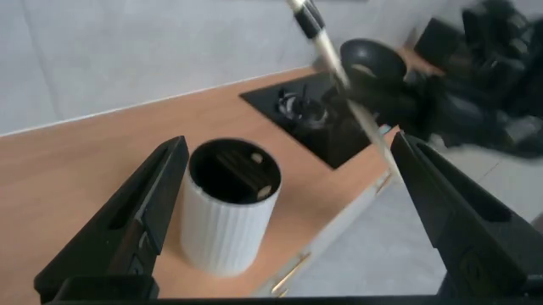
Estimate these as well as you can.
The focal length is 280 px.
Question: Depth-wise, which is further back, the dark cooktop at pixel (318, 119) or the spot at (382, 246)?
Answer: spot at (382, 246)

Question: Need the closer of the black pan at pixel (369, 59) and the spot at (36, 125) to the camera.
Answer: spot at (36, 125)

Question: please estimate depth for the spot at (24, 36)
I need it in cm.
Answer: 51

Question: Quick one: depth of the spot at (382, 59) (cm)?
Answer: 115

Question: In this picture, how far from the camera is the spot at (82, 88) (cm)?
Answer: 65

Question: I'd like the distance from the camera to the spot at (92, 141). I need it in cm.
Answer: 62

